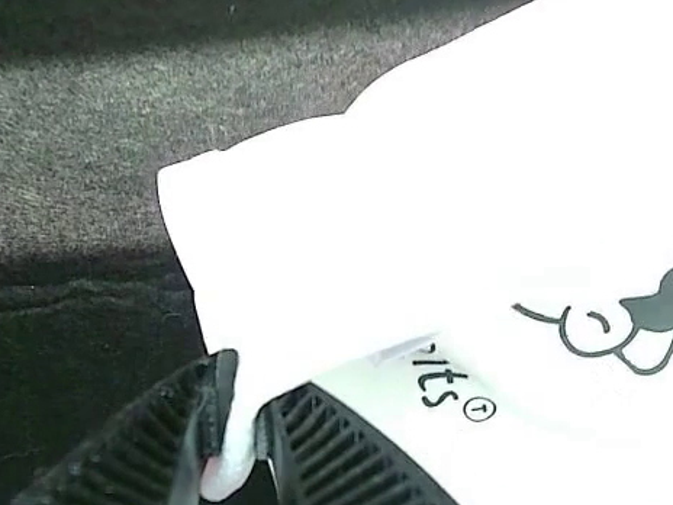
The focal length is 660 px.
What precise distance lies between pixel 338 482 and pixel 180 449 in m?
0.025

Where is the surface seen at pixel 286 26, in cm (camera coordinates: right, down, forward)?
(-1.4, -6.4, 19.0)

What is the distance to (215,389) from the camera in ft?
0.394

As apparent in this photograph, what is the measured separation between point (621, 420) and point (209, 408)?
0.152 m

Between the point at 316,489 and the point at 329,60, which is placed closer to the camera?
the point at 316,489

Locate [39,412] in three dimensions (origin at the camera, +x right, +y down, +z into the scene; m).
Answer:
(-0.104, 0.056, 0.224)

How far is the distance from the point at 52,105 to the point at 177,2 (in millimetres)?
48

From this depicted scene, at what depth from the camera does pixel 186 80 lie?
19.3cm

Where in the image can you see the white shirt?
(544, 203)

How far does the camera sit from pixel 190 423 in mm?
108

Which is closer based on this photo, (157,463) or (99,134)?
(157,463)

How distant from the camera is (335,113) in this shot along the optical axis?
19.8 cm

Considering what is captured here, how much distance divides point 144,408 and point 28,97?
0.406 feet

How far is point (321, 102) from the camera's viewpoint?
0.644 feet

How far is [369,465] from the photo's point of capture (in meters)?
0.099

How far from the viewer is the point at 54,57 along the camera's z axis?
0.623ft

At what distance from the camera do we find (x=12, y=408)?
0.224 m

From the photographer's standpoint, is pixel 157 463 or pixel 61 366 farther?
pixel 61 366
